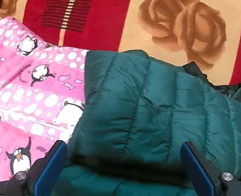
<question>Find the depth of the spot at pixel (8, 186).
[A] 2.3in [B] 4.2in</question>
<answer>A</answer>
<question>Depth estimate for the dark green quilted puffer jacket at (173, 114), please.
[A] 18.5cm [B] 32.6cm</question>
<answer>A</answer>
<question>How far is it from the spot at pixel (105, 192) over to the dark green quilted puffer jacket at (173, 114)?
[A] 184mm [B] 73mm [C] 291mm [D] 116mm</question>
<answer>D</answer>
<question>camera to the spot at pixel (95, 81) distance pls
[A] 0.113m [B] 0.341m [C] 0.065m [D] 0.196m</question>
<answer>D</answer>
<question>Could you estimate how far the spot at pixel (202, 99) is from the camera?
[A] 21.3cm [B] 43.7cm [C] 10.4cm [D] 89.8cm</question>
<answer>A</answer>
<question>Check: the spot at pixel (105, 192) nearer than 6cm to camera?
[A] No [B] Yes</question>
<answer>A</answer>
